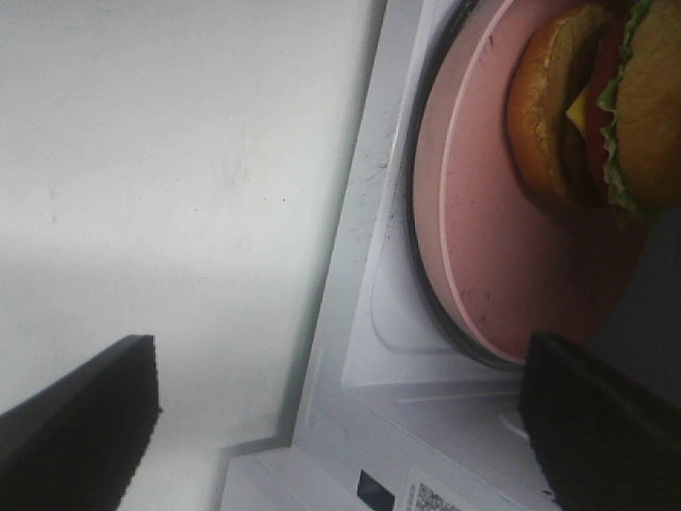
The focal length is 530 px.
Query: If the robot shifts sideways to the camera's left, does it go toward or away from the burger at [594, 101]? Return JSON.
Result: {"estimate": "away from"}
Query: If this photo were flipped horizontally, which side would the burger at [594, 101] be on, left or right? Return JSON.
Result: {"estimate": "left"}
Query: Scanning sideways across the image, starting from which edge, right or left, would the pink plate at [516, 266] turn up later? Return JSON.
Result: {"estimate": "left"}
